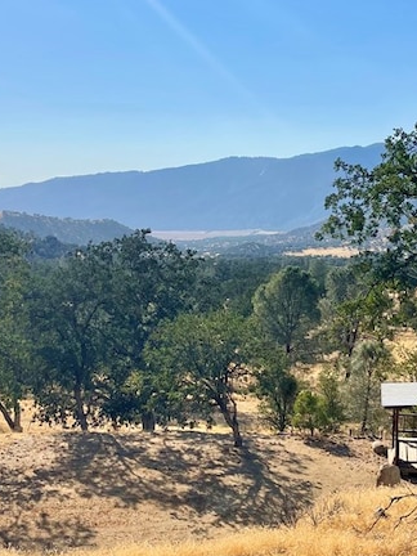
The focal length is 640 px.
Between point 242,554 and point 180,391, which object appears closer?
point 242,554

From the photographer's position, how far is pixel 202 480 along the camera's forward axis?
2384 centimetres

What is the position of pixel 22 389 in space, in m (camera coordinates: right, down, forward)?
(-9.53, 5.74, 33.76)

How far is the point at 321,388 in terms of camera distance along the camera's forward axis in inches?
1326

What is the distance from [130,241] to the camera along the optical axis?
38249mm

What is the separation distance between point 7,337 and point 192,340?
27.1 feet

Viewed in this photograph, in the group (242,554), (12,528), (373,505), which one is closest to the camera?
(242,554)

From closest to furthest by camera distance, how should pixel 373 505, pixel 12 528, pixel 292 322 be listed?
pixel 373 505 < pixel 12 528 < pixel 292 322

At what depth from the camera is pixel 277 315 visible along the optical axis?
51.6 m

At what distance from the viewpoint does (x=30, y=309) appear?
3471 centimetres

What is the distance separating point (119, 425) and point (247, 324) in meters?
12.3

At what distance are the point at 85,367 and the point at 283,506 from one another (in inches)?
642

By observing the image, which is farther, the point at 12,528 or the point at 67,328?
the point at 67,328

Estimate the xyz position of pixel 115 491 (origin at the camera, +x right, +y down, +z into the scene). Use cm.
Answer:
(-321, 740, 2258)

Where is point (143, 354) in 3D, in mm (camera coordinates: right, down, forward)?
(-3205, 3825, 32278)

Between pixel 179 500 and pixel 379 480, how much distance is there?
6.85 m

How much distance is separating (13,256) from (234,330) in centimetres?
1042

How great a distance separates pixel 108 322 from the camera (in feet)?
118

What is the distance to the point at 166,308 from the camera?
3794 centimetres

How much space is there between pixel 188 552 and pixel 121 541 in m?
6.70

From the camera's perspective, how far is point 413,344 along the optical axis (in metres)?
58.7

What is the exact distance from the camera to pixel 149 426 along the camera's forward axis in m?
37.2

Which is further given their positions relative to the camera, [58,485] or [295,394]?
[295,394]
